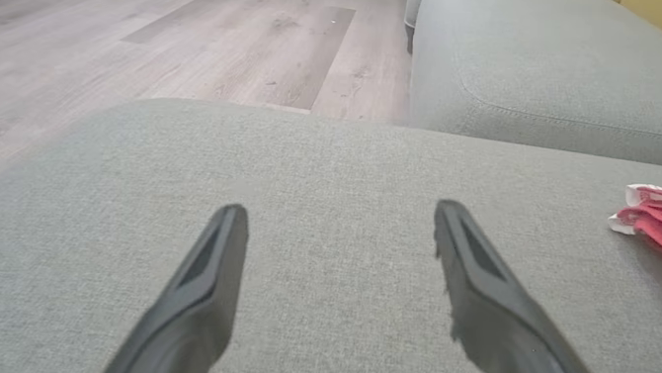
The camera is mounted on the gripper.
Query: Please report the distance between the lens and pixel column 317, row 207. No need to be exact.
Result: 330 mm.
Query: Please report the distance between the lens and pixel column 409, row 360. No need to be exact.
Result: 234 mm.
Query: Please report the distance between the lens and pixel column 3, row 6. No need to be exact.
Result: 1843 mm.
Query: Please report the distance between the lens and pixel column 475, row 279. No need to be exact.
Result: 81 mm.
Query: Please report the distance between the lens and pixel column 393, row 117. No need to be exact.
Result: 1372 mm.
Query: Please report the distance between the lens and pixel column 126, row 12. No need to be exact.
Result: 1932 mm.
Query: Pixel column 266, row 353 is how far from the camera? No need to be exact.
Result: 232 mm.
Query: Calculate the distance from pixel column 409, row 360 to pixel column 393, row 117. No need to be exact.
Result: 1182 mm.
